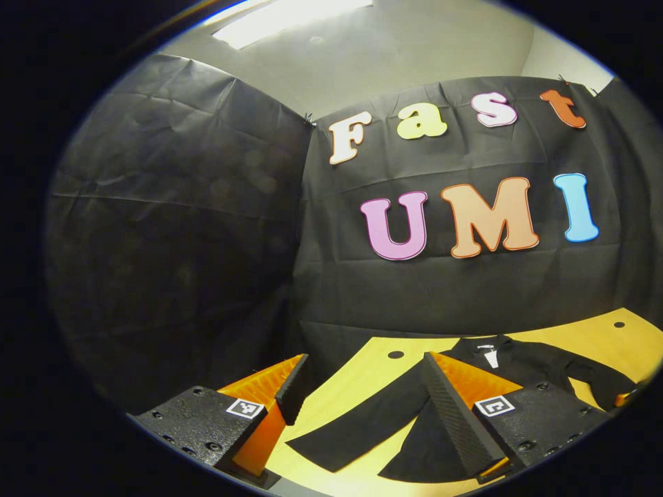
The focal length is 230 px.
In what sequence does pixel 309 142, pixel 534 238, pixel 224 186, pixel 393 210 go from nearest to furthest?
pixel 534 238 < pixel 224 186 < pixel 393 210 < pixel 309 142

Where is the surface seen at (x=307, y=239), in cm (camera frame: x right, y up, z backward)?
(-12.3, 5.0, -111.2)

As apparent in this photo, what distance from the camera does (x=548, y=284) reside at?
1.508 ft

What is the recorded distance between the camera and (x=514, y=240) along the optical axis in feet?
1.79

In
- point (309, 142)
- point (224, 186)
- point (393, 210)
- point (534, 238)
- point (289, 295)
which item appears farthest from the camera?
point (309, 142)

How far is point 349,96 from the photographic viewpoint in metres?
1.11

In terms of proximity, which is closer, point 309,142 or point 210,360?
point 210,360

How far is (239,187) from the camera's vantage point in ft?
2.57

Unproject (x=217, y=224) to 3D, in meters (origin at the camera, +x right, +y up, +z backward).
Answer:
(-0.398, 0.092, -0.684)

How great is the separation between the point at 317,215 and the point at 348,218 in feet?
0.65

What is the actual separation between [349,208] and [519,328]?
94.4cm

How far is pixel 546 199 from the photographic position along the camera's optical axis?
1.511ft

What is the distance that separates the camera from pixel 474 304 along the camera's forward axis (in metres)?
0.63

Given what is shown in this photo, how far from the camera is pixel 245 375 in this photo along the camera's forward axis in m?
0.62

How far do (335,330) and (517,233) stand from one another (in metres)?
0.92

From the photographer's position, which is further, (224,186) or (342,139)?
(342,139)

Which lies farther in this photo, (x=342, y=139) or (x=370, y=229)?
(x=342, y=139)

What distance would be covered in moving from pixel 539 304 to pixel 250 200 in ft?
3.91

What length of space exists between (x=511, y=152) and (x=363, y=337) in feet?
3.56

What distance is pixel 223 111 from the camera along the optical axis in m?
0.66

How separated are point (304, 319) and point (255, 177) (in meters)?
0.80

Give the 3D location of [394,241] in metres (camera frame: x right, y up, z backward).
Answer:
(0.251, 0.034, -0.856)

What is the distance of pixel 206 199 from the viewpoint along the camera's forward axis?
0.64 m
